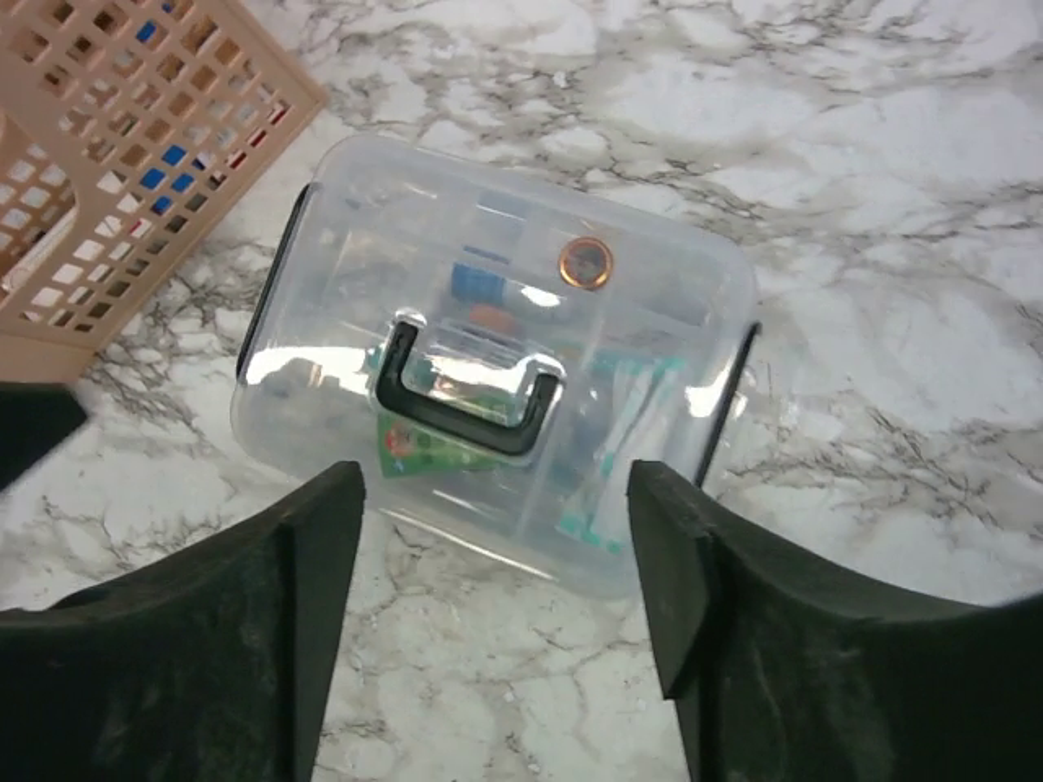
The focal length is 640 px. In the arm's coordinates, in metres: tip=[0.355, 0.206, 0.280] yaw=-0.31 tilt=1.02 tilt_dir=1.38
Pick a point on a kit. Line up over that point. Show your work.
Kit: pixel (489, 375)
Going straight down, the gripper lands at: (562, 473)
Offset right in the picture ≈ -0.031 m
Offset up in the picture ≈ 0.044 m
Picture right, in the arm's axes = (cos(yaw), sin(yaw)) = (cos(-0.31), sin(-0.31)) = (0.952, -0.305)
Picture up, in the arm's axes = (-sin(yaw), cos(yaw)) = (0.305, 0.952)
Move = offset right × picture right + offset up × picture up = -0.031 × (0.952, -0.305) + 0.044 × (0.305, 0.952) = (-0.016, 0.051) m
New position = tip + move = (0.355, 0.206) + (-0.016, 0.051) = (0.339, 0.257) m
Length of the move = √((-0.016)² + 0.051²) = 0.053 m
Lined up already (within 0.02 m)? 0.053 ≥ 0.02, so no
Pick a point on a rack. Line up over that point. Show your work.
Rack: pixel (114, 163)
Going straight down, the gripper lands at: (562, 473)
Offset right in the picture ≈ -0.261 m
Offset up in the picture ≈ 0.181 m
Picture right, in the arm's axes = (cos(yaw), sin(yaw)) = (cos(-0.31), sin(-0.31)) = (0.952, -0.305)
Picture up, in the arm's axes = (-sin(yaw), cos(yaw)) = (0.305, 0.952)
Move = offset right × picture right + offset up × picture up = -0.261 × (0.952, -0.305) + 0.181 × (0.305, 0.952) = (-0.193, 0.252) m
New position = tip + move = (0.355, 0.206) + (-0.193, 0.252) = (0.162, 0.458) m
Length of the move = √((-0.193)² + 0.252²) = 0.317 m
Lined up already (within 0.02 m)? 0.317 ≥ 0.02, so no
